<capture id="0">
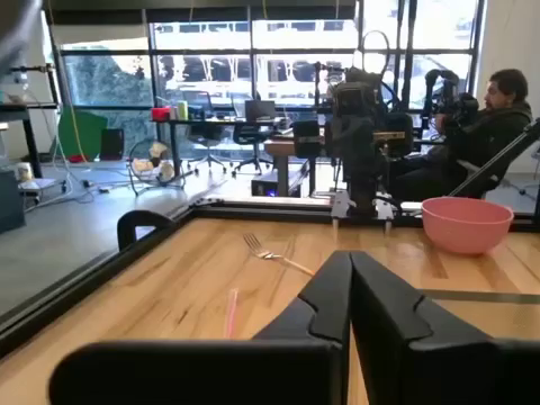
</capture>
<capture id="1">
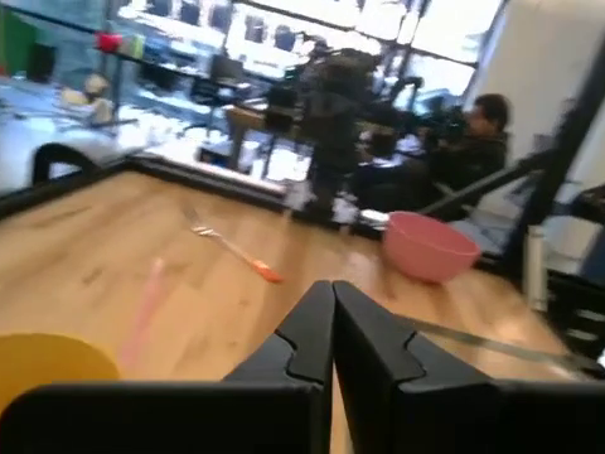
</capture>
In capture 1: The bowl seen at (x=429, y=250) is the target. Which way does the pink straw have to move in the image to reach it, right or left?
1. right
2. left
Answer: 1. right
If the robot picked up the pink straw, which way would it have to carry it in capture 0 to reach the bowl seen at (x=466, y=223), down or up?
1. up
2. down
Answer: 1. up
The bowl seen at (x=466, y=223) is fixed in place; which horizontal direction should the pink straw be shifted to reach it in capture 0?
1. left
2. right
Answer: 2. right
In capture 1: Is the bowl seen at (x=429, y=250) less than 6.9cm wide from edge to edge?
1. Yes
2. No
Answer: 2. No
